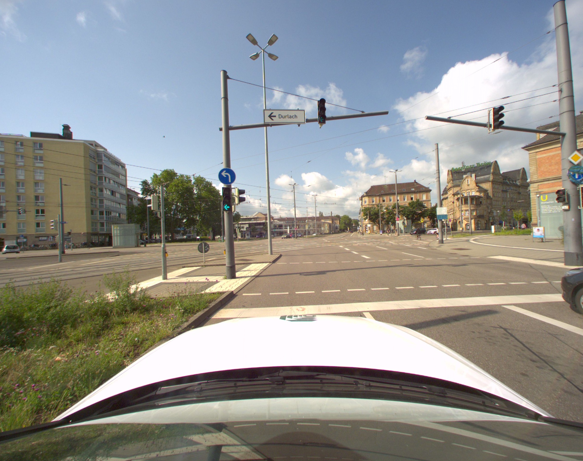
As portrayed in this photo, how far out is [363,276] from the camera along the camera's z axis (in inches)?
304

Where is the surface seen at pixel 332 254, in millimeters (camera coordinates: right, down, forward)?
(2981, 1697, 15946)

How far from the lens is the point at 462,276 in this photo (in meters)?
7.41

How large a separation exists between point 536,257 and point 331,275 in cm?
1169

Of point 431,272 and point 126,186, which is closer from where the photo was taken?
point 431,272

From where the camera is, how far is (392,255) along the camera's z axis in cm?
1446

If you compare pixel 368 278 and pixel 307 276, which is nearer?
pixel 368 278

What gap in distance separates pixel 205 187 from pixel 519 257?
2763 inches

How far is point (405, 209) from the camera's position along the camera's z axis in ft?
259

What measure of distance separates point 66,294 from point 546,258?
59.3 feet

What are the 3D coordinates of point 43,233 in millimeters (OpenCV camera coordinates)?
(-51173, 610, 46872)

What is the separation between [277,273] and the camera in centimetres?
879

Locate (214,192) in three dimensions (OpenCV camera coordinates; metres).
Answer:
(-24.75, -11.97, 72.39)

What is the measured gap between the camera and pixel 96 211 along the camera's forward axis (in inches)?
2068

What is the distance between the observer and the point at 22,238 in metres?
40.3

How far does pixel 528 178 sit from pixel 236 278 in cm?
3746

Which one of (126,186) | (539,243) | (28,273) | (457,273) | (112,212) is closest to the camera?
(457,273)

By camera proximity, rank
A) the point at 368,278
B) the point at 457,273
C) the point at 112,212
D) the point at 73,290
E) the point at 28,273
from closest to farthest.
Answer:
the point at 73,290 < the point at 368,278 < the point at 457,273 < the point at 28,273 < the point at 112,212

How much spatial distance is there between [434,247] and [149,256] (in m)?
25.5

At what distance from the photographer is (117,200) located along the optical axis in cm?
5978

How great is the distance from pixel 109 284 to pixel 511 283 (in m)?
12.9

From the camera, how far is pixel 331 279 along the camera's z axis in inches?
293

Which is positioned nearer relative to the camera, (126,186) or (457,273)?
(457,273)
